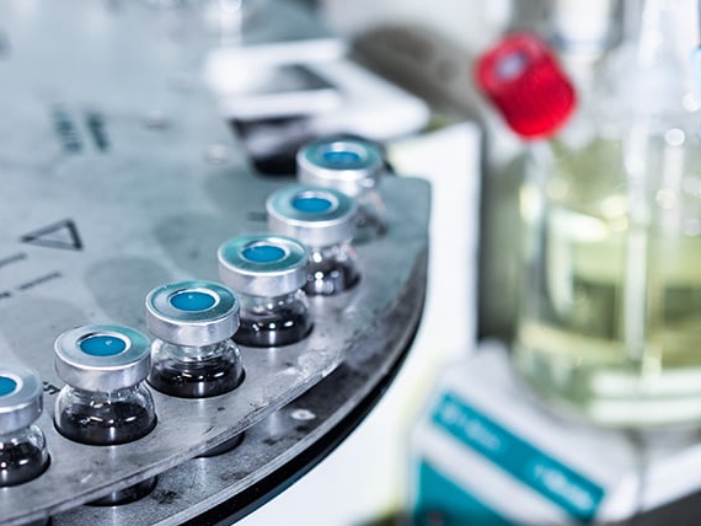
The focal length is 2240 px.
Comparing the vial neck @ 194,350 with the red bottle cap @ 526,85, the nearer to the camera is the vial neck.
Of the two, the spot at 399,468 and the spot at 103,196, the one nearest the camera is the spot at 103,196.
Along the camera's viewing axis, the spot at 458,191 is 81.5 centimeters out.
By my estimate, the spot at 83,441 is 49.2 centimeters from the camera.
